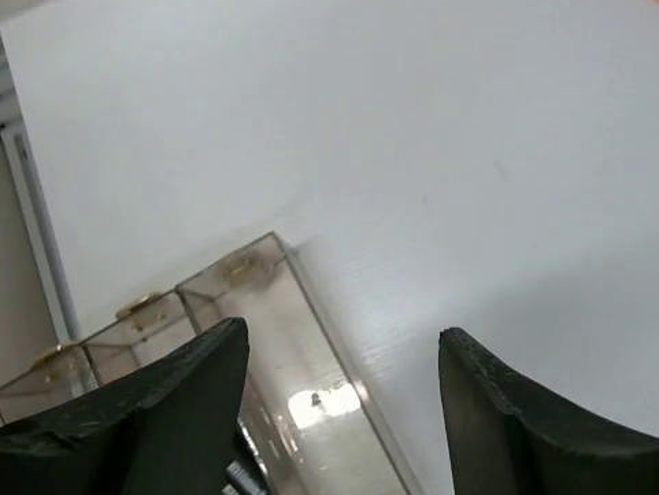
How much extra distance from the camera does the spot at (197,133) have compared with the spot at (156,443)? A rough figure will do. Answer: The extra depth of the spot at (197,133) over the spot at (156,443) is 384 mm.
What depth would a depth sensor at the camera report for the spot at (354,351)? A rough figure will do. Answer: The spot at (354,351) lies at roughly 411 mm from the camera.
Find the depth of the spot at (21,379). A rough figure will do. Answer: The z-distance from the camera to the spot at (21,379) is 390 mm.
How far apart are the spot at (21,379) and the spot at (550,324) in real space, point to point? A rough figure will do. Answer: The spot at (550,324) lies at a distance from the spot at (21,379) of about 386 mm.
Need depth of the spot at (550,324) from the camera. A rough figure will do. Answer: The distance from the camera to the spot at (550,324) is 389 mm.
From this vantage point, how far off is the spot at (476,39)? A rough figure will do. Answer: The range from the camera to the spot at (476,39) is 444 mm.
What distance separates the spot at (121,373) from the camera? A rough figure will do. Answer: The depth of the spot at (121,373) is 435 mm.
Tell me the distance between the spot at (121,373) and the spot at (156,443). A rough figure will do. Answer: Straight-line distance, the spot at (121,373) to the spot at (156,443): 381 mm.
